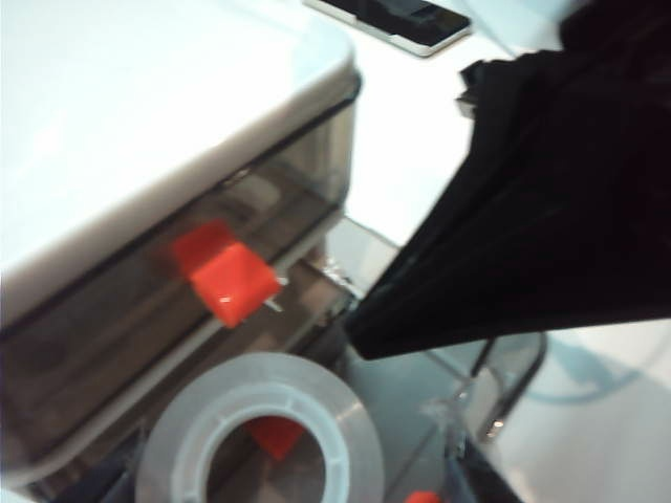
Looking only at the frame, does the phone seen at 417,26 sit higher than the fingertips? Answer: Yes.
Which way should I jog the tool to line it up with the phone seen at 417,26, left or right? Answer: I'd say right.
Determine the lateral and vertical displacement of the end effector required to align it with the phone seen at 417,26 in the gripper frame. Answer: Go 0.073 metres right and 0.048 metres up.
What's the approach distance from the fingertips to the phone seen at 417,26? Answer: Still 0.427 metres.
